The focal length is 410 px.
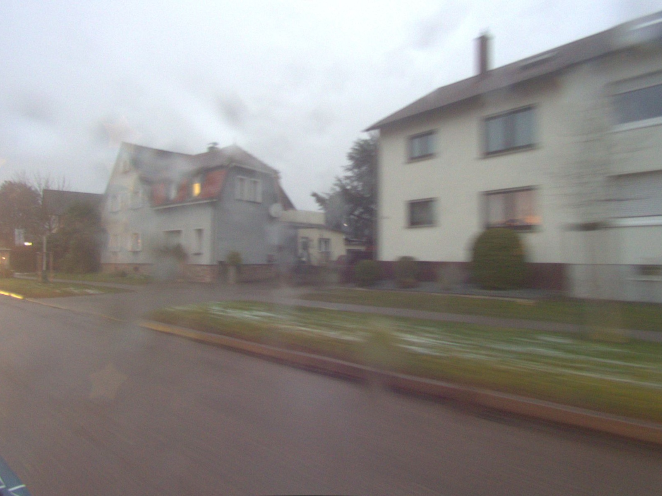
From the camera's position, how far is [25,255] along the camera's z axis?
41051 millimetres

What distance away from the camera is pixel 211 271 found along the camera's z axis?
22.8 m

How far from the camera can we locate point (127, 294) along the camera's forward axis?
1652 centimetres

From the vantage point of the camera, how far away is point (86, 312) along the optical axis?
37.0 ft

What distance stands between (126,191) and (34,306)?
17683 millimetres

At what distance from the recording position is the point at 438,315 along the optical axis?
10.6m

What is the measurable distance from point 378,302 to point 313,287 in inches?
277

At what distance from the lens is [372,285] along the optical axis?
16.3 m

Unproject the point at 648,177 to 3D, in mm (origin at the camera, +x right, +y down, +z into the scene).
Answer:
(8993, -1939, 12203)

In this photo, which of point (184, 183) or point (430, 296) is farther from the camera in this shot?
point (184, 183)

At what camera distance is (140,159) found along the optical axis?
1137 inches

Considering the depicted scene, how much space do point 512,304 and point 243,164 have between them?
55.8 feet

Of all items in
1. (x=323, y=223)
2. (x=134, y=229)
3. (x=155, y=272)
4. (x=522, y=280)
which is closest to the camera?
(x=522, y=280)

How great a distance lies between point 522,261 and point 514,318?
3190 mm

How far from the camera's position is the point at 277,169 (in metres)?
25.9

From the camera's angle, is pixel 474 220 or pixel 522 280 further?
pixel 474 220

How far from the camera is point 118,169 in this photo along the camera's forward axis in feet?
97.3

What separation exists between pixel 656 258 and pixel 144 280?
76.6ft

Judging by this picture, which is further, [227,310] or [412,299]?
[412,299]

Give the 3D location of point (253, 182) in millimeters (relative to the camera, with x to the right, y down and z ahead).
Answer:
(-4822, -3910, 25294)

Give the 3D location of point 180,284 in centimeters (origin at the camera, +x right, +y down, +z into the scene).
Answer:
(-840, 200, 2256)

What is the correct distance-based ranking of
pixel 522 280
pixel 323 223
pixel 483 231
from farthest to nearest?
pixel 323 223, pixel 483 231, pixel 522 280

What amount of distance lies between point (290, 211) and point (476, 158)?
15.7 metres
